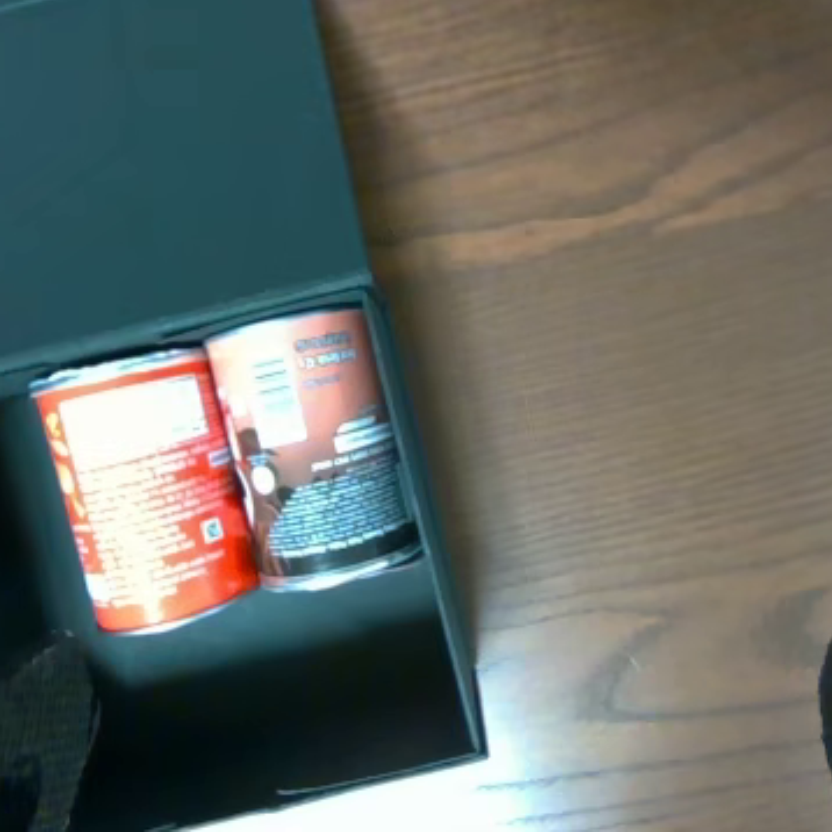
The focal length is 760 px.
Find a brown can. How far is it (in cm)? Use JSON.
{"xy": [314, 445], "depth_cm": 27.8}
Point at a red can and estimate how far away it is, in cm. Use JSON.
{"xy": [133, 424], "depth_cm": 27.9}
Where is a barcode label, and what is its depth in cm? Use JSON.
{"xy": [277, 403], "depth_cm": 27.8}
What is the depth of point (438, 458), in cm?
35.2
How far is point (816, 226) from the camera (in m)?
0.347
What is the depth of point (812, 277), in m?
0.349
